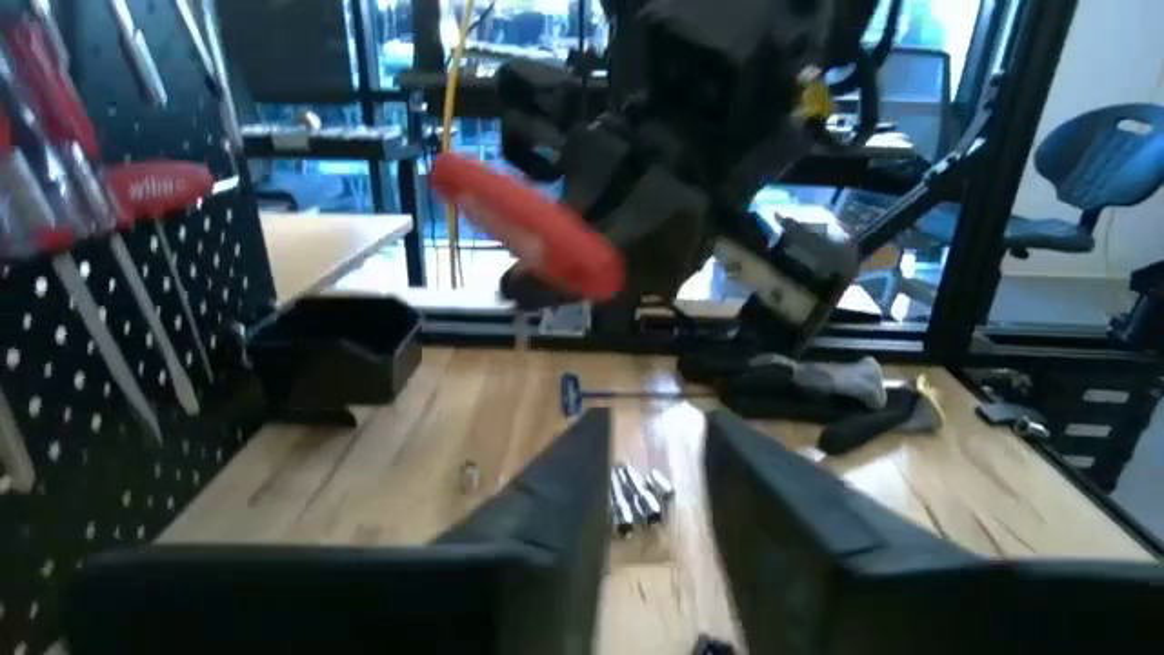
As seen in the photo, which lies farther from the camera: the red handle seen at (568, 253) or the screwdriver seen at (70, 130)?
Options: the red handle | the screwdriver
the screwdriver
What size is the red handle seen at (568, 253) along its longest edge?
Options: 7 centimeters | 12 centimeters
7 centimeters
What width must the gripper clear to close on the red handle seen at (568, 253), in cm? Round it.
2 centimeters
